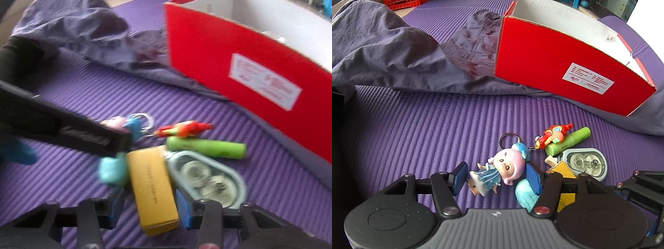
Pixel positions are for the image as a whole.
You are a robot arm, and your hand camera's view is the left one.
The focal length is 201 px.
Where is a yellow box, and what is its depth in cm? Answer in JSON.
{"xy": [153, 189], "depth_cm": 13.6}
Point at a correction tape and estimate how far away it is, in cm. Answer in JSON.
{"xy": [209, 176], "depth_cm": 18.2}
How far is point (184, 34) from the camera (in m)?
0.213
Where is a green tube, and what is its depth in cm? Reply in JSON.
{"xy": [206, 146], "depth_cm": 19.4}
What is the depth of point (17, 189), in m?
0.200
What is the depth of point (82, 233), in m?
0.064
